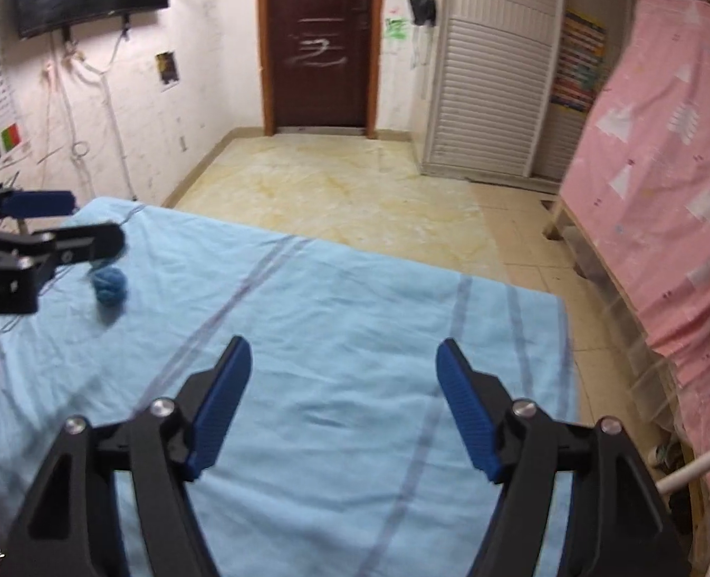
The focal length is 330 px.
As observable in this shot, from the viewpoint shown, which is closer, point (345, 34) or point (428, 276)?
point (428, 276)

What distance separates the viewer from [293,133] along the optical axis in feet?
8.091

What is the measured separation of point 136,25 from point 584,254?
2542 mm

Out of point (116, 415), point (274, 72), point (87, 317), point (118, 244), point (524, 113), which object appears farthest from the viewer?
point (274, 72)

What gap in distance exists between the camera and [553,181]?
1.968 m

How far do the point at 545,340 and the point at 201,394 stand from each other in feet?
0.803

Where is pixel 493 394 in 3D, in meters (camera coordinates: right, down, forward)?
(0.041, 0.032, 0.086)

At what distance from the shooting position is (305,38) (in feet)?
6.276

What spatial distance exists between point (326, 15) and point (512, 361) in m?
2.632

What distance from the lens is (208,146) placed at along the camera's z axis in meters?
2.025

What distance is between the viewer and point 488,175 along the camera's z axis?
6.451 feet

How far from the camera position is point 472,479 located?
0.159 metres

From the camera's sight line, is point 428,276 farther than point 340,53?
No

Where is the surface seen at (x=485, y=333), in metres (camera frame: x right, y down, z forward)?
(0.099, 0.035, 0.230)

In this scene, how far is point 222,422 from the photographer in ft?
0.277

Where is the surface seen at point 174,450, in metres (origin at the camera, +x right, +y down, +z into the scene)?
(-0.043, 0.040, 0.063)

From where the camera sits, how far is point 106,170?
1.037m

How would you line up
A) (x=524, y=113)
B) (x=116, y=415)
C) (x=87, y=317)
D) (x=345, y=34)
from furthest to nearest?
(x=345, y=34) → (x=524, y=113) → (x=87, y=317) → (x=116, y=415)

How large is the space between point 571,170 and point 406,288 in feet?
5.339

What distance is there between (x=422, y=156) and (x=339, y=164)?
1.831 feet

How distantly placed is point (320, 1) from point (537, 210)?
2171 millimetres

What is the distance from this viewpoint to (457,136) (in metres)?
1.807

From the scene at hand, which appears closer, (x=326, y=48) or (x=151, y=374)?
(x=151, y=374)
